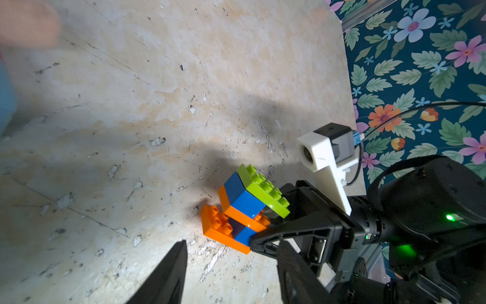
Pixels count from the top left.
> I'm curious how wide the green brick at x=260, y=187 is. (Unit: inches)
0.7in
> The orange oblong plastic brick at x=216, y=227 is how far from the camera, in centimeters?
16.0cm
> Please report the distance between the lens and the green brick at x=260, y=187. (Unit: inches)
5.8in
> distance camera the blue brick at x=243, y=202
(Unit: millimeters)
152mm
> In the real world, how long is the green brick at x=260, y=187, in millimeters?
65mm
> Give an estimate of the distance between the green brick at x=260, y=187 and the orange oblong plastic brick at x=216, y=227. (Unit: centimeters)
5.6cm
